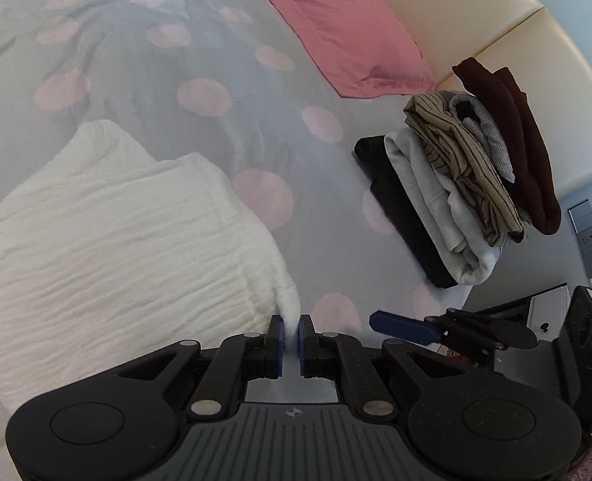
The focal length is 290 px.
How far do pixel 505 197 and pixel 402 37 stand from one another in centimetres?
58.9

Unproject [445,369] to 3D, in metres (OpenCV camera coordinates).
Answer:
(0.045, 0.038, 0.074)

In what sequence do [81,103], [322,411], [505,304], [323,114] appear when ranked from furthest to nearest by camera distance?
[505,304] → [323,114] → [81,103] → [322,411]

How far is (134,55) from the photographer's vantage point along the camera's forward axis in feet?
0.915

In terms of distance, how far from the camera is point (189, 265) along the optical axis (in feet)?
0.484

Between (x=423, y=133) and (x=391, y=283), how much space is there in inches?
7.38

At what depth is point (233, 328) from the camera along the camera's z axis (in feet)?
0.476

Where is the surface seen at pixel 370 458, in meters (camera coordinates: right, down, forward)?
(0.014, 0.040, 0.042)

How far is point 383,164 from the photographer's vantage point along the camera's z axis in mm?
383

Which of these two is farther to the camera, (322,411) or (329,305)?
(329,305)

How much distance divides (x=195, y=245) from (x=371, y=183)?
1.029ft

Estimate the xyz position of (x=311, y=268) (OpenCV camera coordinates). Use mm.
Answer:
(15, 28, 292)

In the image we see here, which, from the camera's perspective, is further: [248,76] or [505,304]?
[505,304]

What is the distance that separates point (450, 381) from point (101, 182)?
184 millimetres

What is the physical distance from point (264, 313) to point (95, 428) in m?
0.111

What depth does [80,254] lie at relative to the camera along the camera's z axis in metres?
0.118

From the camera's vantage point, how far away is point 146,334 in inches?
4.90

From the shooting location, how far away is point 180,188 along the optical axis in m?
0.164

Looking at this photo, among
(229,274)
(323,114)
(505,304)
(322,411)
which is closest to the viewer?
(322,411)

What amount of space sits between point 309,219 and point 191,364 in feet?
0.814

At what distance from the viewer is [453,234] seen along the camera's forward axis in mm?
316

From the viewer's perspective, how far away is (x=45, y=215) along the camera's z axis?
116 mm

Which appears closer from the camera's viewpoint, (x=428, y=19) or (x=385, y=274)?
(x=385, y=274)
